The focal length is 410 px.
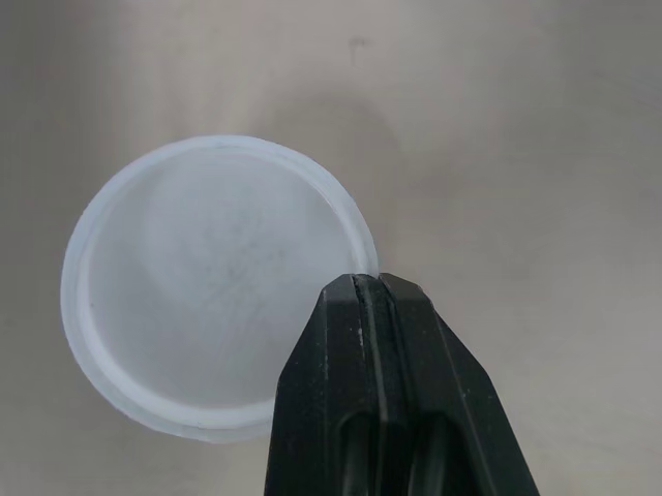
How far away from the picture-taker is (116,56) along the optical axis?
0.12m

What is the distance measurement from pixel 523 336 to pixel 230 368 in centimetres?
8.0

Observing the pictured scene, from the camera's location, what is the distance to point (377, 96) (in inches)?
4.60

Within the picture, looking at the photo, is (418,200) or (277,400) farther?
(418,200)

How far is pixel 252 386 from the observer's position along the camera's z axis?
0.326 feet

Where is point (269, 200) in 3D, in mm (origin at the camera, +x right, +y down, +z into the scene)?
(-17, -13, 106)

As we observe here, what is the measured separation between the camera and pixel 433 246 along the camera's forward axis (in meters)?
0.11

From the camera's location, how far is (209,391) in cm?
9.9

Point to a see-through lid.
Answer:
(198,331)

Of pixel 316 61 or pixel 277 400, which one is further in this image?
pixel 316 61

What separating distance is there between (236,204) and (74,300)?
0.146ft

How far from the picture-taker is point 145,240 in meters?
0.10

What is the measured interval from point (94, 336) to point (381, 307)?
69mm

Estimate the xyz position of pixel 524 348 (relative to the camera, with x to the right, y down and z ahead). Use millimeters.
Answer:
(53, 28, 111)

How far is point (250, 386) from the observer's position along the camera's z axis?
0.10 metres

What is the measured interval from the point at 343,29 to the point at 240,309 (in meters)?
0.09

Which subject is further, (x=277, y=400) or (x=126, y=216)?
(x=126, y=216)

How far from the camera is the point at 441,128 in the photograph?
116mm
